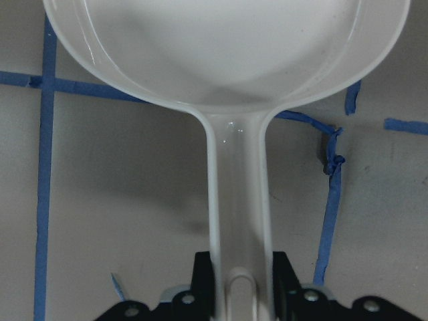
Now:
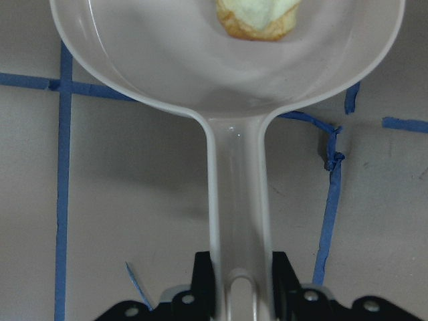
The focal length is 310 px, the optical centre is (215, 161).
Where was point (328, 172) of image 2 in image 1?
[328, 176]
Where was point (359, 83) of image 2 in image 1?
[360, 83]
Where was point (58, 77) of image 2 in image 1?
[40, 73]
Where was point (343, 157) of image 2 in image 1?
[343, 160]
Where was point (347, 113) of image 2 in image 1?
[347, 114]
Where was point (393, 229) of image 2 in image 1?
[396, 237]
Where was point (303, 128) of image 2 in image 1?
[301, 130]
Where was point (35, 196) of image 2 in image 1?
[13, 202]
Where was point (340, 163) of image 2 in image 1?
[340, 167]
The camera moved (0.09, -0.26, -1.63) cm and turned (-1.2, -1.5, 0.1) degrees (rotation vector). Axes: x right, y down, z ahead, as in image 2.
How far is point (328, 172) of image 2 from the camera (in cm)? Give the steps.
In image 1: (328, 176)
Lens distortion: small
With the camera's turn undone = (328, 176) rotated by (1.2, 1.5, -0.1) degrees = (337, 169)
Disparity in x = 337 − 328 = 9 px, too small to triangulate
Depth by eye ≈ 26.6 cm
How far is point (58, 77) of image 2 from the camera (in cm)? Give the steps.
In image 1: (40, 73)
Lens distortion: small
With the camera's turn undone = (40, 73) rotated by (1.2, 1.5, -0.1) degrees = (49, 68)
Disparity in x = 49 − 58 = -9 px, too small to triangulate
Depth by eye ≈ 25.7 cm
